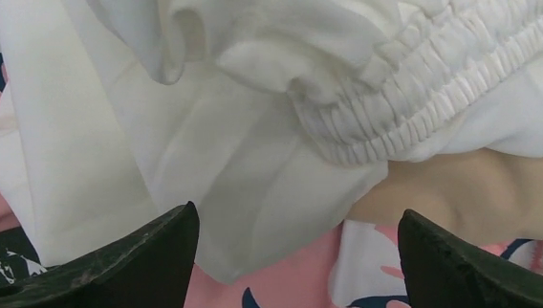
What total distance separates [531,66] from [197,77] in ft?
0.41

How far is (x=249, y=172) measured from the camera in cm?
15.5

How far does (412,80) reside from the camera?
0.419ft

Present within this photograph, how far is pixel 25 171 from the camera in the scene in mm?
176

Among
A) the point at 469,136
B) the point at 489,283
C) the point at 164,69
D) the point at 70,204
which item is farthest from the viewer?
the point at 70,204

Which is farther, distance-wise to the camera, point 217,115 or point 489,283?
point 217,115

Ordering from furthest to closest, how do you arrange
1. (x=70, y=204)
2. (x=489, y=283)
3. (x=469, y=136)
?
(x=70, y=204)
(x=469, y=136)
(x=489, y=283)

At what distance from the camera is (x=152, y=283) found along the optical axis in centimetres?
10.6

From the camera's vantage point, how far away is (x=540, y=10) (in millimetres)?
132

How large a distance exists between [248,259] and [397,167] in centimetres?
7.9

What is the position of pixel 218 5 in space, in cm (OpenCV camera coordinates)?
(-1.3, -3.8, 10.7)

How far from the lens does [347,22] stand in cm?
11.4

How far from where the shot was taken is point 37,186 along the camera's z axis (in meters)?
0.16

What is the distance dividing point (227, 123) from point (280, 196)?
0.04 meters

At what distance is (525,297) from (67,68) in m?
0.16

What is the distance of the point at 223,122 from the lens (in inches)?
5.93

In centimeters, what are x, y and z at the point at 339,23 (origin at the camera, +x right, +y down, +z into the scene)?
(1.9, -3.6, 11.4)

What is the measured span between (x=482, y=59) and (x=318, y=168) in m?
0.07

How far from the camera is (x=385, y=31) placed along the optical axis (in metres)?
0.12

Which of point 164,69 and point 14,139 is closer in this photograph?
point 164,69

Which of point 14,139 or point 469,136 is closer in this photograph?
point 469,136

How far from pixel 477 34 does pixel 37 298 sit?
0.14m

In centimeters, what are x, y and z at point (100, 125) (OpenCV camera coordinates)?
(-6.5, -1.1, 16.3)
